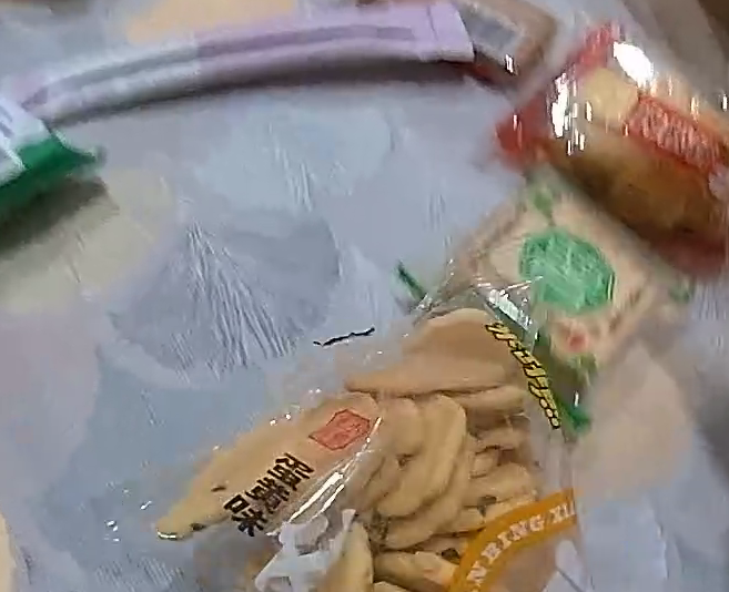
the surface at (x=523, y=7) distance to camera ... 21.2 centimeters
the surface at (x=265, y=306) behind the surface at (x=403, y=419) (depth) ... 5.7 centimeters
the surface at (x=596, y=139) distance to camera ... 17.3 centimeters
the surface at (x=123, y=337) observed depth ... 14.5 centimeters
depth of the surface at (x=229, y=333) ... 14.9 centimeters
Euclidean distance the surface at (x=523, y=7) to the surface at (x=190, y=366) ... 15.9 centimeters
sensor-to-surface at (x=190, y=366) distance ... 14.4 centimeters
